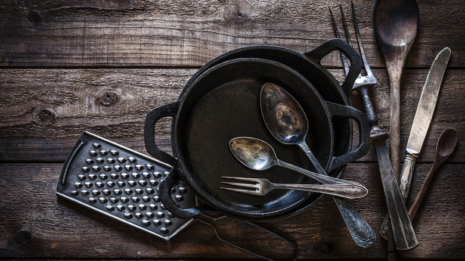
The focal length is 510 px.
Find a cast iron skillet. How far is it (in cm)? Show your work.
Pixel: (238, 117)
Endpoints: (152, 155), (360, 112)
Span in pixels = √((360 − 152)² + (155 − 112)²) = 212 px
Actual span ≈ 22.8 cm
Distance from the camera = focal length × actual span ÷ span in pixels = 510 × 22.8 ÷ 212 = 54.8 cm
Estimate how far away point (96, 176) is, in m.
0.57
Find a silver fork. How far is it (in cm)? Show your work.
Pixel: (316, 188)
Endpoints: (222, 182), (367, 192)
Span in pixels = √((367 − 222)² + (192 − 182)²) = 145 px
Actual span ≈ 14.3 cm
Distance from the camera = focal length × actual span ÷ span in pixels = 510 × 14.3 ÷ 145 = 50.3 cm
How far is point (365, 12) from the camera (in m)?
0.60
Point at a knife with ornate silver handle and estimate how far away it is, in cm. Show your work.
Pixel: (421, 124)
Endpoints: (385, 236), (446, 47)
Span in pixels = √((446 − 385)² + (236 − 47)²) = 199 px
Actual span ≈ 22.6 cm
Distance from the camera = focal length × actual span ÷ span in pixels = 510 × 22.6 ÷ 199 = 57.9 cm
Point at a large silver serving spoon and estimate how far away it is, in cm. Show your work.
Pixel: (295, 133)
Endpoints: (263, 84), (371, 245)
Span in pixels = √((371 − 263)² + (245 − 84)²) = 194 px
Actual span ≈ 20.7 cm
Distance from the camera = focal length × actual span ÷ span in pixels = 510 × 20.7 ÷ 194 = 54.4 cm
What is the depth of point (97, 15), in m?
0.60
